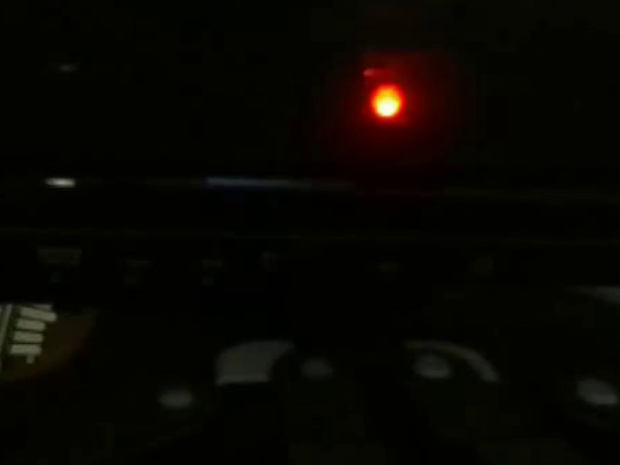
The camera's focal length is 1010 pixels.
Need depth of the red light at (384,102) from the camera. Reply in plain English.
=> Somewhere near 0.169 meters.
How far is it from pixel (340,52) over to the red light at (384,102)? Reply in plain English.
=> They're about 0.012 meters apart.
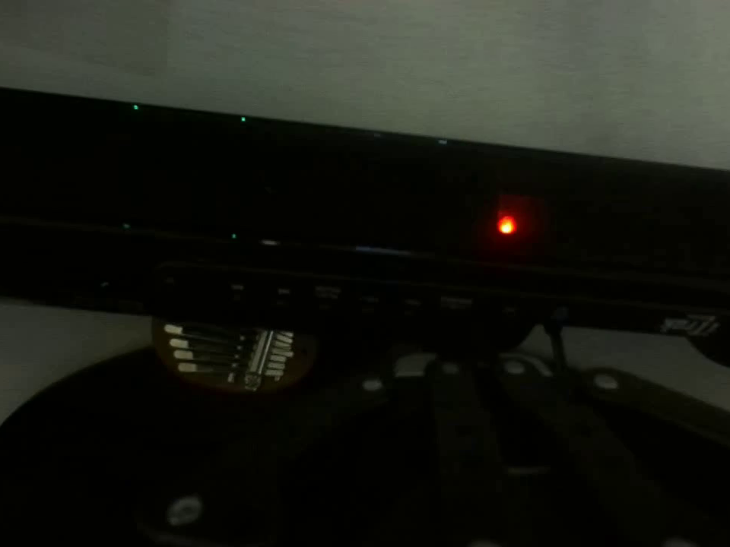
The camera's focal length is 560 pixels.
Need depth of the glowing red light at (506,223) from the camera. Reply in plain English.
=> Somewhere near 0.169 meters.
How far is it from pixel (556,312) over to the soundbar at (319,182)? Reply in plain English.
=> They're about 0.079 meters apart.
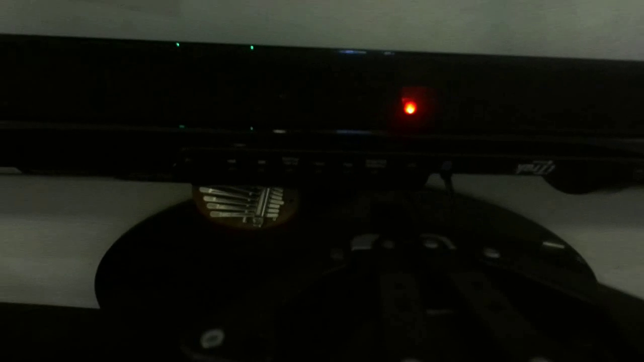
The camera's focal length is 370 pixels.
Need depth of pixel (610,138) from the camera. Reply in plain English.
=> Somewhere near 0.166 meters.
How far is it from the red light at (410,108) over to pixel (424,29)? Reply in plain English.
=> They're about 0.081 meters apart.
